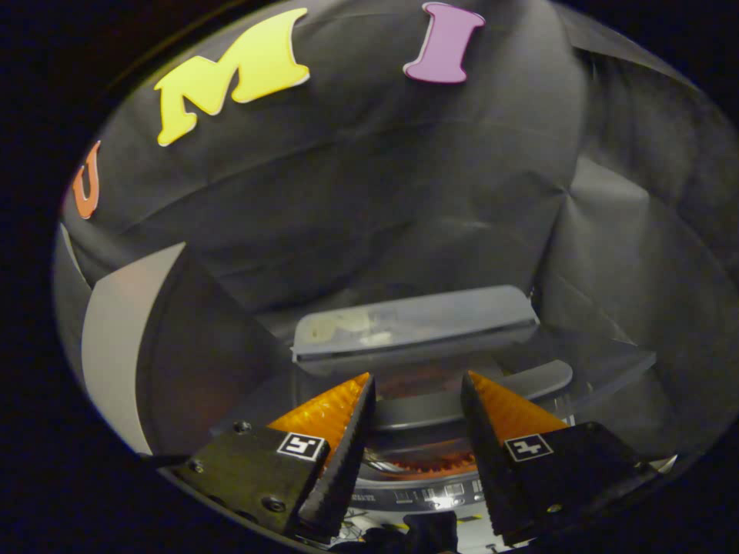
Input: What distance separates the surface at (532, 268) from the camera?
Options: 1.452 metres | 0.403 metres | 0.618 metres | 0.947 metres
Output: 0.618 metres
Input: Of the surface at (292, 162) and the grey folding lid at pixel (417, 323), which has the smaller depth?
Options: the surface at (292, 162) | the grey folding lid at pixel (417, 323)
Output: the grey folding lid at pixel (417, 323)
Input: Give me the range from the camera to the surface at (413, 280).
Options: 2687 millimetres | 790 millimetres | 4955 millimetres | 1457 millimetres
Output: 790 millimetres
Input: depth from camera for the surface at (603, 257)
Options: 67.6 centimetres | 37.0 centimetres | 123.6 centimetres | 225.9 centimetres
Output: 37.0 centimetres
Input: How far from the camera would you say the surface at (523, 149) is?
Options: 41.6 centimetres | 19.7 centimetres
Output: 41.6 centimetres
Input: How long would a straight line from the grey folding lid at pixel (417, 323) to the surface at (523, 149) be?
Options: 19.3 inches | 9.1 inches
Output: 19.3 inches
